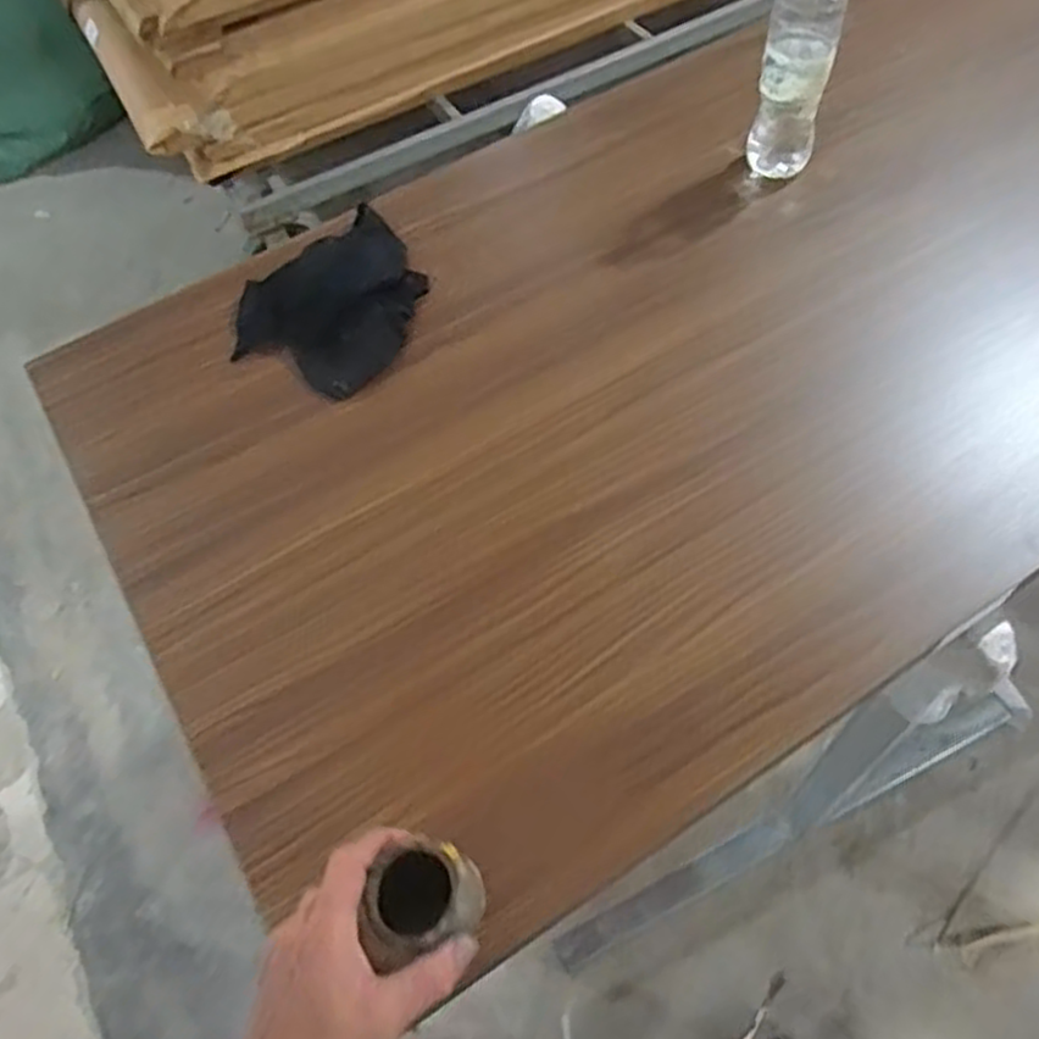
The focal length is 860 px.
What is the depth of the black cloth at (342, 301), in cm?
82.3
